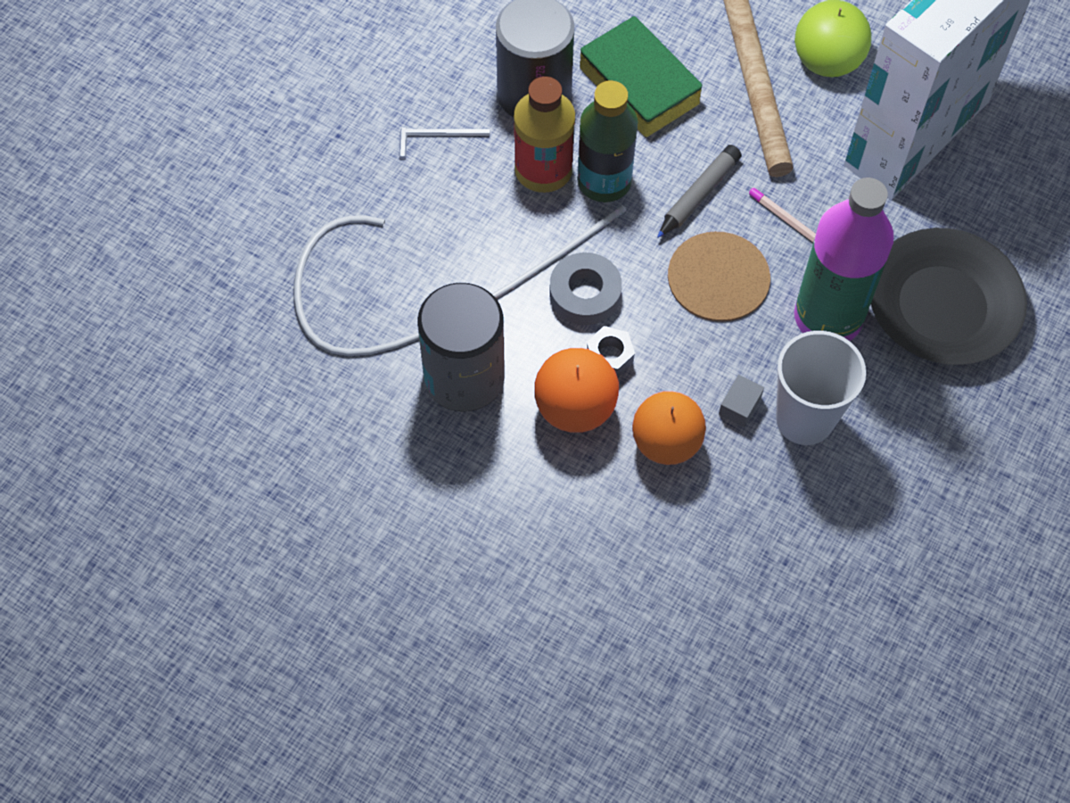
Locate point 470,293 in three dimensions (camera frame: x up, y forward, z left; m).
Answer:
(0.093, 1.441, 0.055)

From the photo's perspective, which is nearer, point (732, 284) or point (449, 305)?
point (449, 305)

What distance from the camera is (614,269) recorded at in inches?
61.34

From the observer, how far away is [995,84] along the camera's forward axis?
1640 millimetres

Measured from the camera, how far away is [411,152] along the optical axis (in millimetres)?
1638

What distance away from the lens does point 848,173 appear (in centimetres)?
163.1

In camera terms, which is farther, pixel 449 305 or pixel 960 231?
pixel 960 231

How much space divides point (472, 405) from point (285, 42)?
0.459 metres

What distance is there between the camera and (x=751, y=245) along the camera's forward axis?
5.211 ft

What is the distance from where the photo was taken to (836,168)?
64.31 inches

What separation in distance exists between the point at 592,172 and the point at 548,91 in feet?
0.313

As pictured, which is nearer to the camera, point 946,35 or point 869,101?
point 946,35

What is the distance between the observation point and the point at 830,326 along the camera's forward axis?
1516 mm

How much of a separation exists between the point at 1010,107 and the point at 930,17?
0.845ft

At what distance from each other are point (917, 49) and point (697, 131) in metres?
0.274

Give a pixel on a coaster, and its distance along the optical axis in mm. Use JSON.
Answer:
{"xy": [719, 276], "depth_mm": 1573}

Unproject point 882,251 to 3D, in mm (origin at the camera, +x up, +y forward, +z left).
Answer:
(127, 1418, -293)

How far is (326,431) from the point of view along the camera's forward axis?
4.932ft

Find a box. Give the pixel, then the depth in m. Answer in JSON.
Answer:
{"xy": [929, 83], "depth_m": 1.457}
